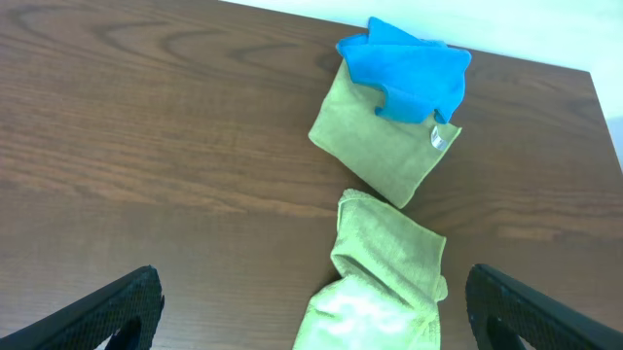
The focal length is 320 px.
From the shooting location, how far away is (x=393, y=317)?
1.228 feet

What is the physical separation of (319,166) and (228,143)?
13.1 centimetres

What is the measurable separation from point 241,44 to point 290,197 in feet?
0.85

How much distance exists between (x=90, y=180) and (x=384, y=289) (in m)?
0.38

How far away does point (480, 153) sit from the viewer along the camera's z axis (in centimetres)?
50.8

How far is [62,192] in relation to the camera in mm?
377

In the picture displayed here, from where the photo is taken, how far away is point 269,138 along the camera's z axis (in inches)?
17.71

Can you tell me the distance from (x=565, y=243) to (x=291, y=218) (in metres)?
0.42

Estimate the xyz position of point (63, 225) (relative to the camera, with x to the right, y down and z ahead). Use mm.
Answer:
(-286, 61, 365)

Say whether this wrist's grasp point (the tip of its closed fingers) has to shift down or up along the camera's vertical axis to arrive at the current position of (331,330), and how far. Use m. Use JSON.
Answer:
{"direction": "down", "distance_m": 0.146}

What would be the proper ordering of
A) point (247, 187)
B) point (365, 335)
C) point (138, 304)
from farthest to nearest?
point (247, 187)
point (365, 335)
point (138, 304)

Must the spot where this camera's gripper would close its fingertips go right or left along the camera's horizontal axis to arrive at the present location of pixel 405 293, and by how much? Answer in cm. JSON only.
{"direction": "right", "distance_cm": 11.5}

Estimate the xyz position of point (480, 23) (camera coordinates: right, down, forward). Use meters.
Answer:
(0.298, -0.260, 0.544)

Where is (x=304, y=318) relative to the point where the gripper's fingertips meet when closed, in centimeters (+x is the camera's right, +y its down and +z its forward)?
(-0.5, 13.6, 27.5)

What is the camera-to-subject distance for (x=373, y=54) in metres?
0.48

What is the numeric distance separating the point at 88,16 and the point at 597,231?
0.85 meters

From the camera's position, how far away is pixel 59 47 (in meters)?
0.44

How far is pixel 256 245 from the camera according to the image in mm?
397

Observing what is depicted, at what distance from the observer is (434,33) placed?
0.57 meters

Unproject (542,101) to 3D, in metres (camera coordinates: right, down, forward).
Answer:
(0.430, -0.132, 0.574)

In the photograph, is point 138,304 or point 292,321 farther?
point 292,321

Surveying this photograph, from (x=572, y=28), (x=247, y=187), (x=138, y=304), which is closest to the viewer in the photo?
(x=138, y=304)

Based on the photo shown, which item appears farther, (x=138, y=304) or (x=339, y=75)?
(x=339, y=75)

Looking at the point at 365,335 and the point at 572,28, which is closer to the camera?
the point at 365,335

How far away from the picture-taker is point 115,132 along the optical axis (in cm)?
41.3

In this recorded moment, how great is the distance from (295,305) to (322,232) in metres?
0.10

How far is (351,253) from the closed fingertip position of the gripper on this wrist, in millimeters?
298
